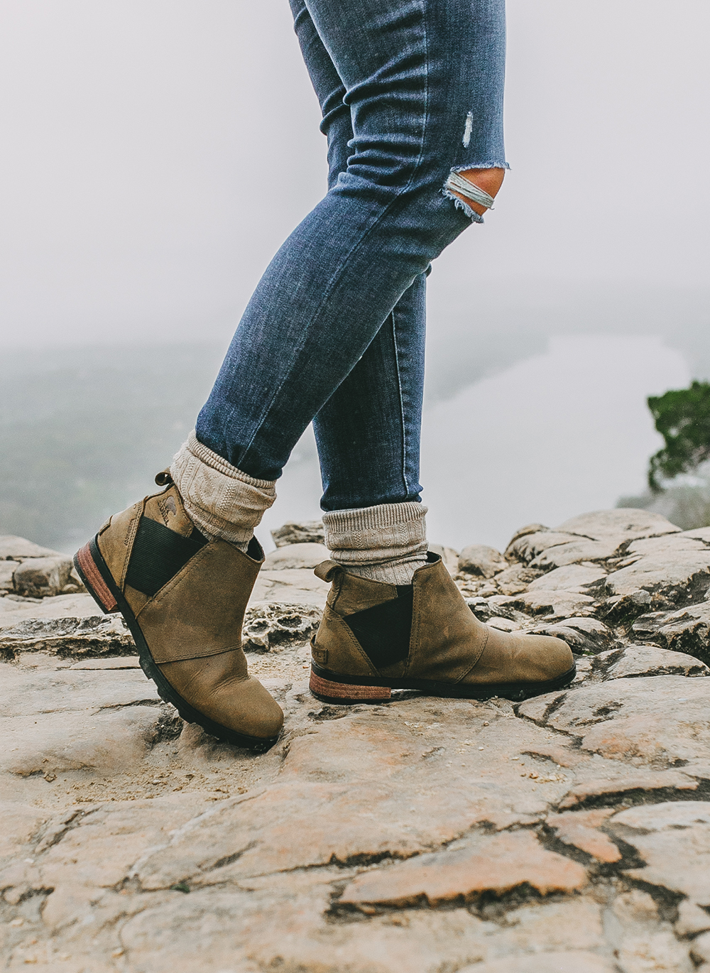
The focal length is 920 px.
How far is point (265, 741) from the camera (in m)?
0.882
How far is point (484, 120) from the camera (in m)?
0.815
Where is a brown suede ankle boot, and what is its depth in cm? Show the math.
Position in the image: (184, 613)
Edge pixels: (128, 508), (257, 749)
Size in pixels = √((257 − 128)² + (749 − 508)²) = 273 px
Real size ≈ 26.2 cm
Distance from the camera = focal length × real size ÷ size in pixels = 920 × 26.2 ÷ 273 = 88.3 cm
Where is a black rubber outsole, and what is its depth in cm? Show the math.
Position in the image: (441, 688)
Edge pixels: (312, 688), (565, 688)
Size in pixels = 565 − 312 = 253 px
Real size ≈ 27.6 cm
Distance from the camera = focal length × real size ÷ size in pixels = 920 × 27.6 ÷ 253 = 100.4 cm
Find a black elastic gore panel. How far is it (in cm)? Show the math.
Position in the image: (385, 628)
Edge pixels: (370, 660), (405, 585)
Size in pixels = √((405 − 370)² + (660 − 585)²) = 83 px
Real size ≈ 8.8 cm
Distance from the camera = focal length × real size ÷ size in pixels = 920 × 8.8 ÷ 83 = 97.5 cm
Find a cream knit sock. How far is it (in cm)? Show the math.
Position in the image: (220, 493)
Edge pixels: (177, 452), (254, 528)
Size in pixels = √((254 − 177)² + (528 − 452)²) = 108 px
Real size ≈ 9.9 cm
Distance from the camera = focal length × real size ÷ size in pixels = 920 × 9.9 ÷ 108 = 84.3 cm
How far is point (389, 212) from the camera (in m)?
0.805
